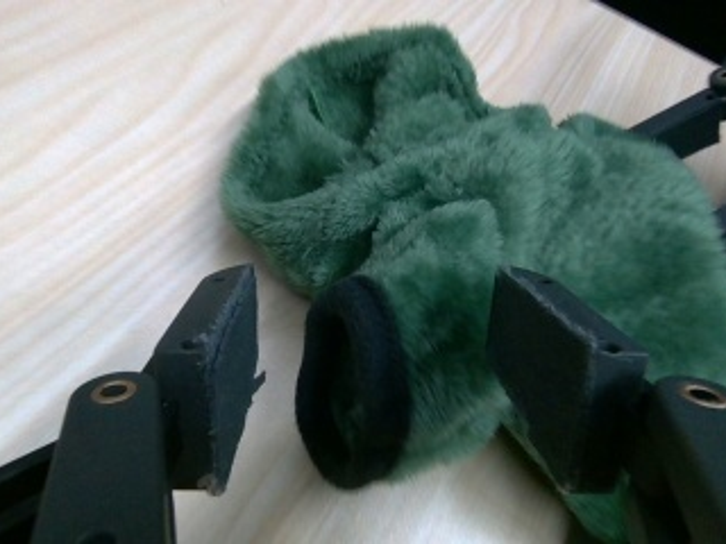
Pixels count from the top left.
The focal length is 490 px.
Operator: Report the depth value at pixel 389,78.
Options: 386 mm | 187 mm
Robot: 187 mm
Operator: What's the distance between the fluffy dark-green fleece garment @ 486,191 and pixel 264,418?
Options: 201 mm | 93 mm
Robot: 93 mm
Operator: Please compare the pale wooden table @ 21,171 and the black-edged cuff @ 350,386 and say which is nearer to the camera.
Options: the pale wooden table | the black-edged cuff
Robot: the black-edged cuff
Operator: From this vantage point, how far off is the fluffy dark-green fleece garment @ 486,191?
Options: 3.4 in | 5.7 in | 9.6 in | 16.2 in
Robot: 5.7 in
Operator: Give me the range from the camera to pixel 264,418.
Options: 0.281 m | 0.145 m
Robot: 0.145 m
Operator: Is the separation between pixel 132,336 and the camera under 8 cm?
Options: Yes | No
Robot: No
